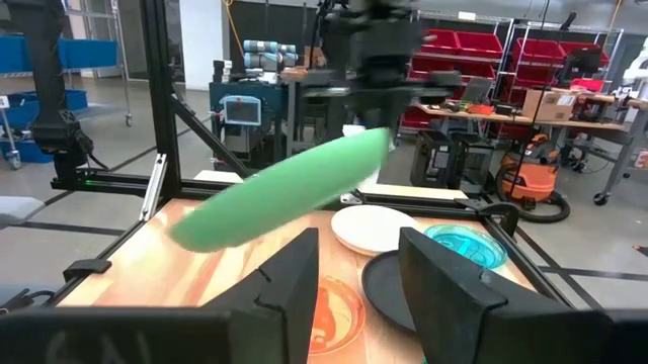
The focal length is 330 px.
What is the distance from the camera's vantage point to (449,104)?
10.250 feet

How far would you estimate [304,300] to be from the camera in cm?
7.7

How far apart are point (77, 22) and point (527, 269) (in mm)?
4738

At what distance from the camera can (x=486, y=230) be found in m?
0.726

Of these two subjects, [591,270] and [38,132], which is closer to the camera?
[38,132]

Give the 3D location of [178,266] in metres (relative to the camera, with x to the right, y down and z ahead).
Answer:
(-0.240, 0.135, 0.533)

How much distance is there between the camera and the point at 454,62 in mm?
3836

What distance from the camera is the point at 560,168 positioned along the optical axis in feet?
13.126

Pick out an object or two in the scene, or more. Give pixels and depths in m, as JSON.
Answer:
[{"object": "blue plate", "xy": [466, 243], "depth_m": 0.663}]

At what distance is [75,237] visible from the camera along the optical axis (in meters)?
2.000

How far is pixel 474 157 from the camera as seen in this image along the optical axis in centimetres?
290.3

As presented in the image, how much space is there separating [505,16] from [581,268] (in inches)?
129.58

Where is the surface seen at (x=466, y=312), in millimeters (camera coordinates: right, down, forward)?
(28, 25, 64)

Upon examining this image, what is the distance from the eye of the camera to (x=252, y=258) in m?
0.570

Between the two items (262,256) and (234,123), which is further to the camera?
(234,123)

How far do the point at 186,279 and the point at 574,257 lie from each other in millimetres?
2619

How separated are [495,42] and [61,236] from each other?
4476 mm

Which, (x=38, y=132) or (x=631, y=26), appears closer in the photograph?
(x=38, y=132)
